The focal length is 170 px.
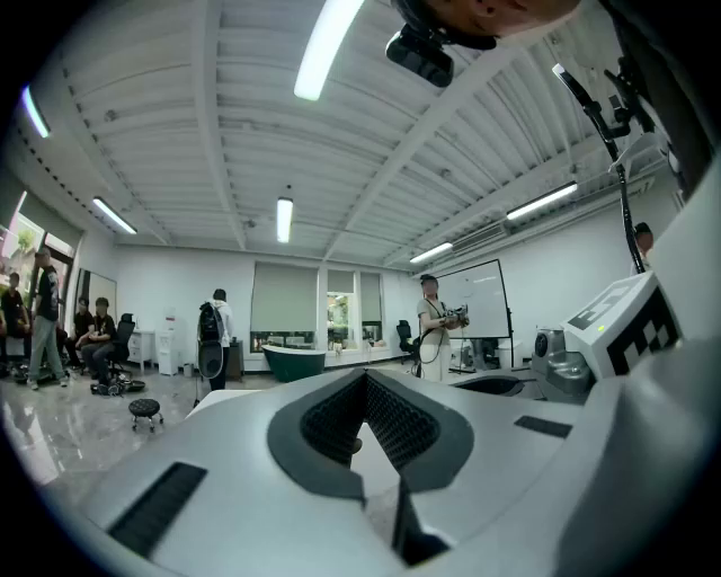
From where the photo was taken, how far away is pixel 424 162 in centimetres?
175.7

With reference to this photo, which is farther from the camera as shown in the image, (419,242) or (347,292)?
(347,292)

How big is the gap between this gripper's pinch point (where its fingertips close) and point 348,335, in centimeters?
453.8

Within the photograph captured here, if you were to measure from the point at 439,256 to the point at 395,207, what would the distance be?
2.588 m

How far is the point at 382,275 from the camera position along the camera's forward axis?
5.125m

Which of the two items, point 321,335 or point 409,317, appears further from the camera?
point 409,317

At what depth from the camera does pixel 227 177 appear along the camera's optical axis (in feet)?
5.266

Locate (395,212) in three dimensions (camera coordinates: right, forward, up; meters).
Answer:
(0.560, 2.794, 1.287)

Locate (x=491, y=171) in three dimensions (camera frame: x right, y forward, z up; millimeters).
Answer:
(1752, 1738, 1572)

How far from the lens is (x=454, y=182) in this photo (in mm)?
2026

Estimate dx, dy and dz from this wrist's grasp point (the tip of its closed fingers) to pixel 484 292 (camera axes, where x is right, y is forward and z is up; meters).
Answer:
(1.474, 1.716, -0.021)

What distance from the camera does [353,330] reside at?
451.1 cm

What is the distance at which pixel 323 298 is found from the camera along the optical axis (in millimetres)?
4268

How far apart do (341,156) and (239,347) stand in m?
3.555

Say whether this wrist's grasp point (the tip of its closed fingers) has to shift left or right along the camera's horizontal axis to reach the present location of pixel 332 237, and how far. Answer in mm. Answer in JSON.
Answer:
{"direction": "left", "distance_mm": 671}

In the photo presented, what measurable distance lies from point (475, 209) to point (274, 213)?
3.409 meters

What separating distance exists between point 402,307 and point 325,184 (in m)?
4.125

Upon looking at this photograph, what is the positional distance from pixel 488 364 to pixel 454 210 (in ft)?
10.167

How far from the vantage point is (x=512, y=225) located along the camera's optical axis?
3008mm

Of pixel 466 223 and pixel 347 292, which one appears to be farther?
pixel 347 292

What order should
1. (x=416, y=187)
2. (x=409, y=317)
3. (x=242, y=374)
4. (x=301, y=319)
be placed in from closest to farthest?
(x=416, y=187)
(x=242, y=374)
(x=301, y=319)
(x=409, y=317)

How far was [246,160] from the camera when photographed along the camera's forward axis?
1489 mm

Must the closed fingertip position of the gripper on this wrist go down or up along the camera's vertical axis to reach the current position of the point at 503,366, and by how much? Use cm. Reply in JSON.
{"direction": "down", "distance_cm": 150.8}

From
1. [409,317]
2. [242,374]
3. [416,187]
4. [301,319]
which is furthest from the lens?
[409,317]

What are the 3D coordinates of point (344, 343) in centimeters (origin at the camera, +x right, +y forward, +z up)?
(-51.6, 434.9, -150.3)

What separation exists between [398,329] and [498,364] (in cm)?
256.3

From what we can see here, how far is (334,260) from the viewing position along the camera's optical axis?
4.575 meters
